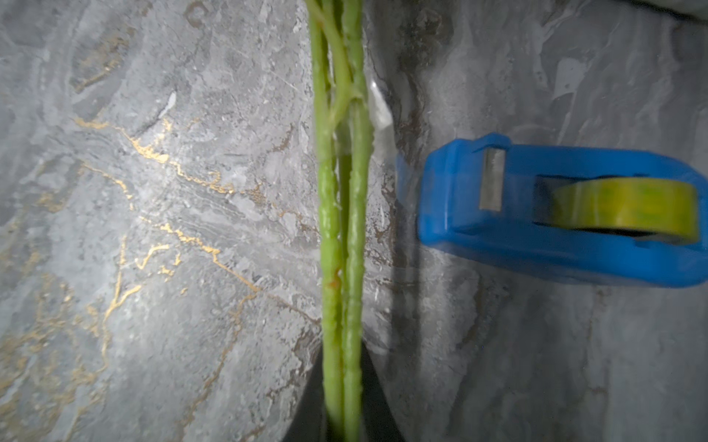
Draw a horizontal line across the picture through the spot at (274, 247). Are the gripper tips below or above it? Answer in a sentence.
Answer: The gripper tips appear below the spot at (274, 247) in the picture.
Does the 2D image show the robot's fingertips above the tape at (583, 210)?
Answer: No.
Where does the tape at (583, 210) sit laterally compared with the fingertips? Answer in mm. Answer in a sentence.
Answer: The lateral move that lines the hand up with the tape at (583, 210) is 99 mm to the right.
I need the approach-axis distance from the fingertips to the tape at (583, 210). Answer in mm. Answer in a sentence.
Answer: Only counting the approach direction, the tape at (583, 210) is forward of the fingertip plane by 31 mm.
